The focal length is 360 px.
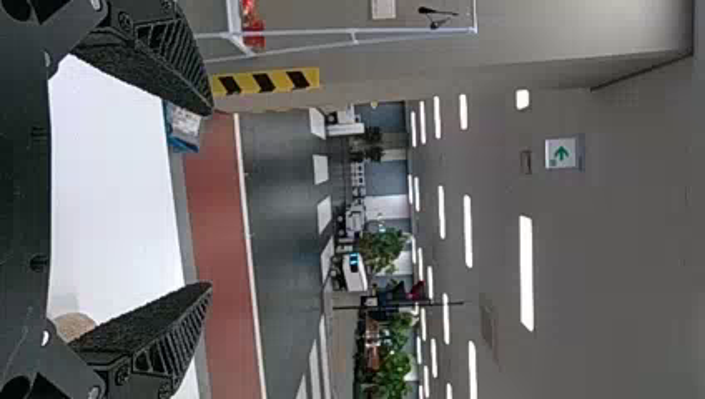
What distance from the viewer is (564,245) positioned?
3138mm

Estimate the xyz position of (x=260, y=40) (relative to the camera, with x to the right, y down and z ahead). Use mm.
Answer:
(-449, -765, 1743)

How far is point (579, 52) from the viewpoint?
5.968 feet

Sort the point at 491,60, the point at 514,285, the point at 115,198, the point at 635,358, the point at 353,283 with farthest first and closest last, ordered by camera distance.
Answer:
the point at 353,283 → the point at 514,285 → the point at 635,358 → the point at 491,60 → the point at 115,198

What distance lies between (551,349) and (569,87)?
252.6cm

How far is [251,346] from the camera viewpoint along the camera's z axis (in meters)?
3.021

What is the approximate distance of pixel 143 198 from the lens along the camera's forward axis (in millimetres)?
385

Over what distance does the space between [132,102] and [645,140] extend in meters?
2.671

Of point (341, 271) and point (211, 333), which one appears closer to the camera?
point (211, 333)

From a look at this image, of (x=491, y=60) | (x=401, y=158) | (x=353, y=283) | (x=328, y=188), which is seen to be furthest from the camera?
(x=401, y=158)

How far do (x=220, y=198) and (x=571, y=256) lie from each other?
289.4 cm

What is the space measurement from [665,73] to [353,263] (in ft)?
20.031

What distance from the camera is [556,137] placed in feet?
10.420

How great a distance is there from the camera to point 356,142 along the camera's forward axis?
1128.6 centimetres

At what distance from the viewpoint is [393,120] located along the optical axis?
1114.4 cm

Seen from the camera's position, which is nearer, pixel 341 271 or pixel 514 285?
pixel 514 285

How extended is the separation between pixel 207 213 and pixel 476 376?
229.44 inches

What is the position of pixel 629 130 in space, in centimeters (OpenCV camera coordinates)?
(175.9, -43.0, 226.6)

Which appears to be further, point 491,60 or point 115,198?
point 491,60

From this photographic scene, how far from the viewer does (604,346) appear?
8.733 feet

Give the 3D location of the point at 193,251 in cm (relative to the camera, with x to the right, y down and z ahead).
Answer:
(-96.3, 32.7, 217.3)

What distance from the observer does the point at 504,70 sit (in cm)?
197.4

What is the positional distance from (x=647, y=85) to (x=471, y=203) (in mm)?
4111
